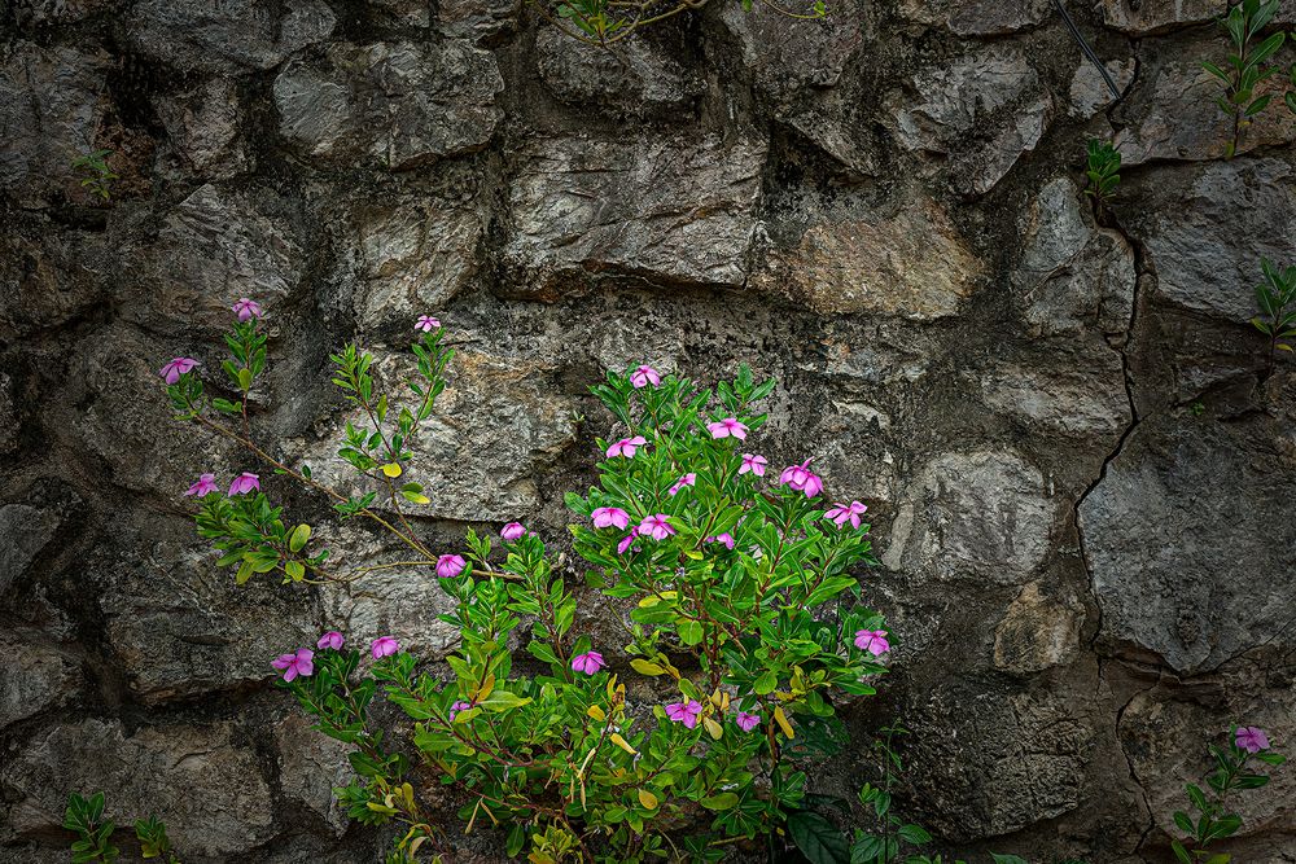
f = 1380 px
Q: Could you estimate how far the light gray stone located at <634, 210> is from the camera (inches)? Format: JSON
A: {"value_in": 54.4}
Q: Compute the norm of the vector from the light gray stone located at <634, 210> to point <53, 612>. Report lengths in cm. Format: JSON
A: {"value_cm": 68.9}
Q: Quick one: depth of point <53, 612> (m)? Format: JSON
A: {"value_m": 1.340}
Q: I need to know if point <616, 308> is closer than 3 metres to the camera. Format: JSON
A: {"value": true}
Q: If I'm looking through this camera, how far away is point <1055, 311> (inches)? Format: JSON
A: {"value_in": 53.9}
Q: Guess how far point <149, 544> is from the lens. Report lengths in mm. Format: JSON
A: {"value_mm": 1351}
